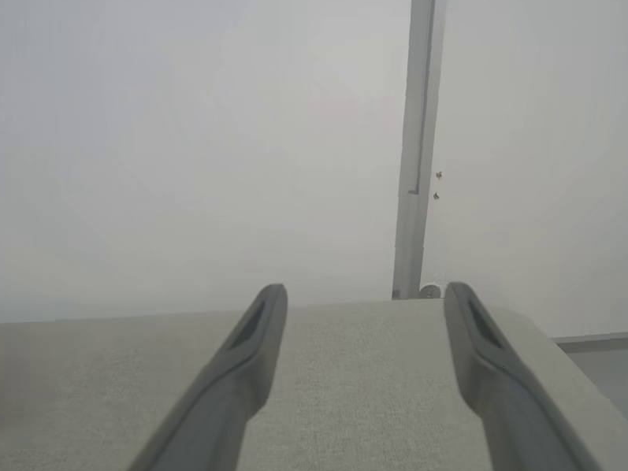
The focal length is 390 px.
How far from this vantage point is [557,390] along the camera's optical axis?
34.6cm

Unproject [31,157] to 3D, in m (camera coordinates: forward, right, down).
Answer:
(0.540, -0.376, -0.105)

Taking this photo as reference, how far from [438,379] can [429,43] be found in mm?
448

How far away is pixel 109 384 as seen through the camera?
0.37 metres

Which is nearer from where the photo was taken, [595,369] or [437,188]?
[437,188]

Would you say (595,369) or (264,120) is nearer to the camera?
(264,120)

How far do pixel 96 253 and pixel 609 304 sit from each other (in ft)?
3.10

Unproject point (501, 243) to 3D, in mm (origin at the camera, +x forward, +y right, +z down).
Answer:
(666, 339, 16)

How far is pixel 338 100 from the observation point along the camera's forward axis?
54.5 centimetres

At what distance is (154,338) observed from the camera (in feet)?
1.44

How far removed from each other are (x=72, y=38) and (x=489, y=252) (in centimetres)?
70.0

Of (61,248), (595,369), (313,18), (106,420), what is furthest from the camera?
(595,369)

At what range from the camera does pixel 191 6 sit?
1.607 feet

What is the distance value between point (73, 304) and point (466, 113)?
2.219 feet

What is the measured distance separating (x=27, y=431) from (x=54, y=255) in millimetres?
336

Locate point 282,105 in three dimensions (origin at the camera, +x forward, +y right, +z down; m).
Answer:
(0.541, -0.044, -0.182)

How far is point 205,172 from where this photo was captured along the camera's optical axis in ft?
1.86

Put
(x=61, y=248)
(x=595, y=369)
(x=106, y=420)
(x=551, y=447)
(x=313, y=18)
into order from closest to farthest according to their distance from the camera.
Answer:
(x=551, y=447)
(x=106, y=420)
(x=313, y=18)
(x=61, y=248)
(x=595, y=369)

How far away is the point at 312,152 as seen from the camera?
57.0cm

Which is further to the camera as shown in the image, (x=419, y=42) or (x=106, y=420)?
(x=419, y=42)

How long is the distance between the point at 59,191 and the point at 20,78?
5.90 inches

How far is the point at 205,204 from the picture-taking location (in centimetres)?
58.6

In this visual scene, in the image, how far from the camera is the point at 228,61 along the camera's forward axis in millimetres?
516
